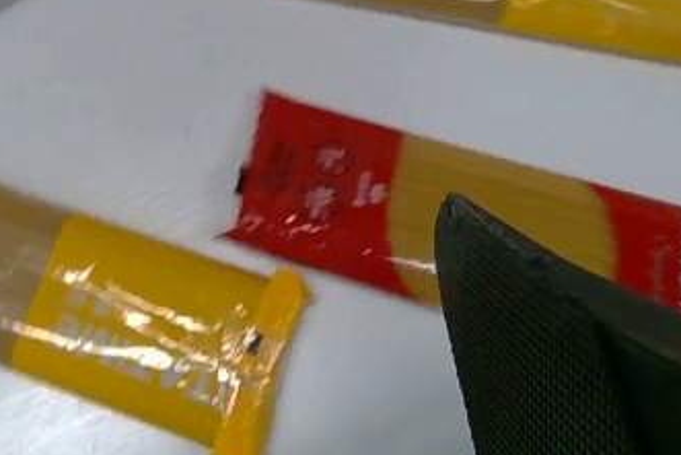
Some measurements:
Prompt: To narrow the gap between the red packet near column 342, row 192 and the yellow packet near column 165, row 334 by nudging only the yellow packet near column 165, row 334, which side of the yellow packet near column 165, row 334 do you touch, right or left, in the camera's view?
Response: left

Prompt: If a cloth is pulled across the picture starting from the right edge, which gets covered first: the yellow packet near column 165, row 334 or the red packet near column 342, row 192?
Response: the red packet

